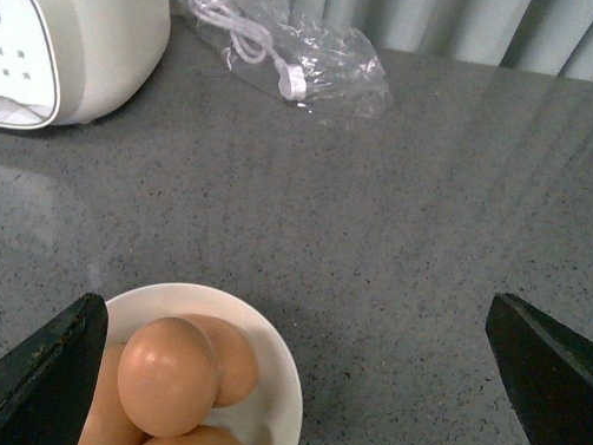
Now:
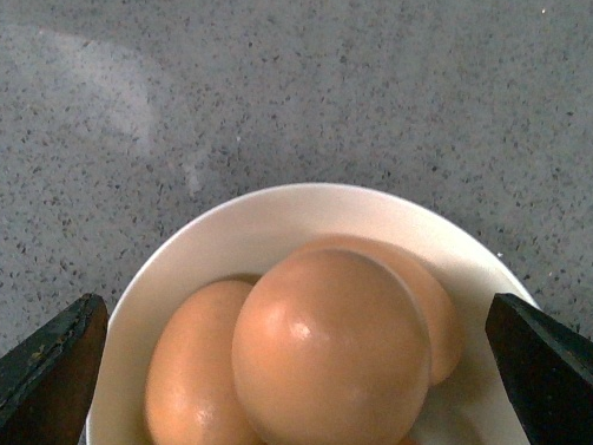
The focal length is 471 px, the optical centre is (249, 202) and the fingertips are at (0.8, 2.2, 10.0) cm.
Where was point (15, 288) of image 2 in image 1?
out of view
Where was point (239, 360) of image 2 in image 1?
[121, 379]
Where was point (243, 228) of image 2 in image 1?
[129, 312]
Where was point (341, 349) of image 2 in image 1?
[168, 366]
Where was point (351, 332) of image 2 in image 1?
[174, 357]
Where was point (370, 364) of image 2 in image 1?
[183, 373]
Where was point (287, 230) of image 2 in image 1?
[156, 312]
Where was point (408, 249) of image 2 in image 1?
[227, 321]
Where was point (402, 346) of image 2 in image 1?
[200, 364]
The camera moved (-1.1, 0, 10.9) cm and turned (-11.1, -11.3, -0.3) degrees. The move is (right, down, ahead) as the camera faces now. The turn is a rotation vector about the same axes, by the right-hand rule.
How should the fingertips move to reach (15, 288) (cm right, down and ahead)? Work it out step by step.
In image 1: out of view, so can't triangulate
Depth by eye ≈ 18.8 cm
Right of the camera = (x - centre x) * depth / focal length = (15 - 249) * 18.8 / 471 = -9.3 cm
Down from the camera = (y - centre y) * depth / focal length = (288 - 202) * 18.8 / 471 = 3.4 cm
Offset = (right, down, depth) - fingertips = (-9.3, 3.4, 18.8) - (0.8, 2.2, 10.0) = (-10.1, 1.2, 8.8) cm
Is that point where the fingertips would close? no
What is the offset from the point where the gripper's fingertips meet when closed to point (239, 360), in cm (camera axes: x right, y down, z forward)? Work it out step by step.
In image 1: (121, 379)
Lens distortion: small
Without the rotation = (121, 379) rotated by (11.1, 11.3, 0.3) degrees = (220, 276)
Disparity in y = 276 - 360 = -84 px
Pixels from centre = 276 - 202 = 74 px
Depth = (focal length * move down - pixels from centre * move ahead) / disparity = (471 * 0 - 74 * 10.9) / (-84) = (0 - 806.6) / (-84) = -806.6 / (-84) = 9.6 cm
Right of the camera = (x - centre x) * depth / focal length = (239 - 249) * 9.6 / 471 = -0.2 cm
Down from the camera = (y - centre y) * depth / focal length = (360 - 202) * 9.6 / 471 = 3.2 cm
Offset = (right, down, depth) - fingertips = (-0.2, 3.2, 9.6) - (0.8, 2.2, 10.0) = (-1.0, 1.0, -0.4) cm
Is that point where the fingertips would close? yes
